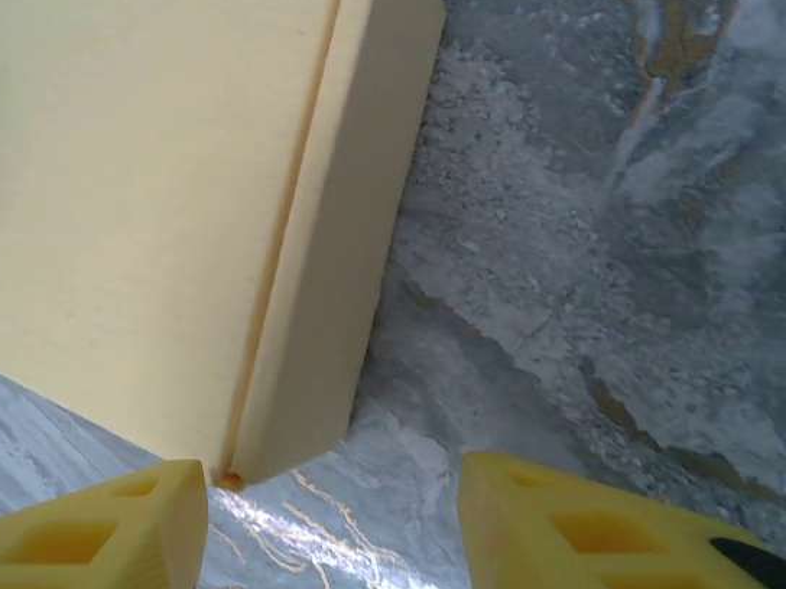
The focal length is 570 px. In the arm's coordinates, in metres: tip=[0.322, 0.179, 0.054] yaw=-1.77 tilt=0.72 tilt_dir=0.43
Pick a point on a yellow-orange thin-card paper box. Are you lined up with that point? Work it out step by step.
Yellow-orange thin-card paper box: pixel (139, 134)
Where the gripper would land, going straight down: (410, 442)
Gap right in the image ≈ -0.038 m
Gap up in the image ≈ 0.065 m
Image right, in the arm's axes = (cos(yaw), sin(yaw)) = (cos(-1.77), sin(-1.77)) = (-0.198, -0.980)
Image up, in the arm's axes = (-sin(yaw), cos(yaw)) = (0.980, -0.198)
Move = gap right · image right + gap up · image up = -0.038 · (-0.198, -0.980) + 0.065 · (0.980, -0.198) = (0.071, 0.024) m
Target = tip + move = (0.322, 0.179) + (0.071, 0.024) = (0.393, 0.203) m
Distance to move = √(0.071² + 0.024²) = 0.075 m
Lined up (within 0.02 m)? 0.075 ≥ 0.02, so no
